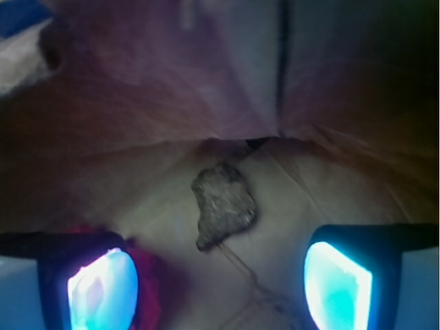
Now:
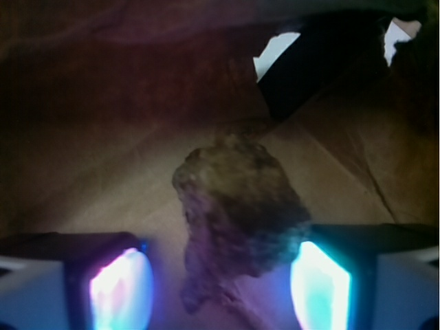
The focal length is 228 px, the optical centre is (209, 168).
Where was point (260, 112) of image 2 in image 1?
[242, 145]
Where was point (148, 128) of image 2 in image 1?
[178, 156]
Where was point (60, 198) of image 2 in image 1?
[132, 193]
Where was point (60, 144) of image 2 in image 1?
[133, 166]
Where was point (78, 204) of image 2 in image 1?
[141, 197]
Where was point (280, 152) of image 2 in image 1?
[253, 168]
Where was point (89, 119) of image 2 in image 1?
[148, 153]
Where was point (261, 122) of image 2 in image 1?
[243, 150]
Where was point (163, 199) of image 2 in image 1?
[186, 194]
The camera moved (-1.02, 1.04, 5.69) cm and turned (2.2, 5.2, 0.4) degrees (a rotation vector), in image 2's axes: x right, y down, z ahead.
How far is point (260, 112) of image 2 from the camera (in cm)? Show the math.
Same point in image 1: (242, 145)
Lens distortion: small
Corrected for the turn = (242, 145) rotated by (-2.2, -5.2, -0.4) degrees = (221, 154)
Shift in y = 154 - 112 = 42 px
Pixels from centre = 154 - 168 = -14 px
Depth = (focal length × move down - pixels from centre × move ahead) / shift = (228 × 1.04 - (-14) × 5.69) / 42 = (237.12 - (-79.66)) / 42 = 316.78 / 42 = 7.5 cm
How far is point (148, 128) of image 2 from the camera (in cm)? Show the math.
Same point in image 1: (178, 156)
Lens distortion: small
Corrected for the turn = (178, 156) rotated by (-2.2, -5.2, -0.4) degrees = (157, 165)
Shift in y = 165 - 128 = 37 px
Pixels from centre = 165 - 168 = -3 px
Depth = (focal length × move down - pixels from centre × move ahead) / shift = (228 × 1.04 - (-3) × 5.69) / 37 = (237.12 - (-17.07)) / 37 = 254.19 / 37 = 6.9 cm
